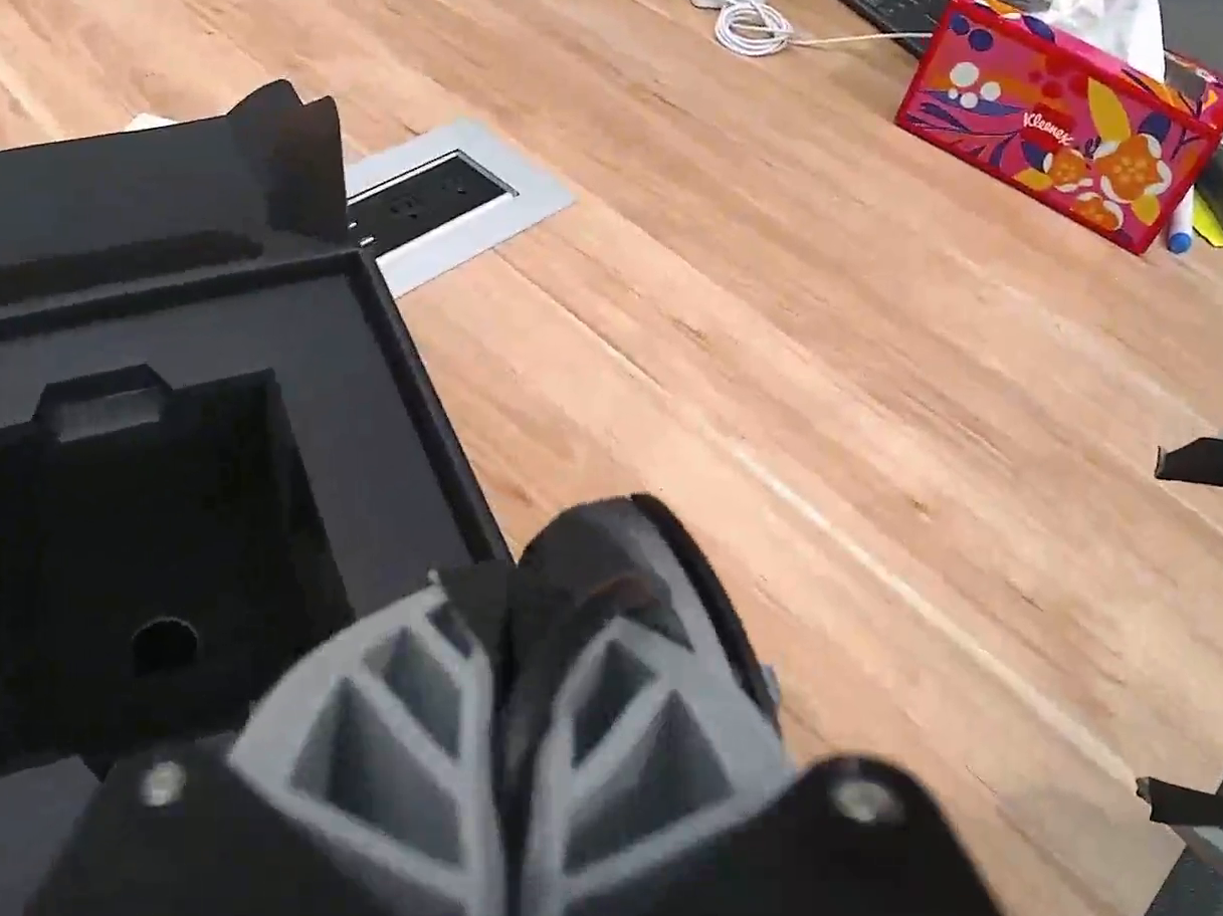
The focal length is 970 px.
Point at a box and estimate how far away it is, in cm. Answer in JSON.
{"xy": [1009, 95], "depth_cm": 74.2}
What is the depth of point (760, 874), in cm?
6.5
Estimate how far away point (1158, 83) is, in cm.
68.6
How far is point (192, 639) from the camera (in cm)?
35.9
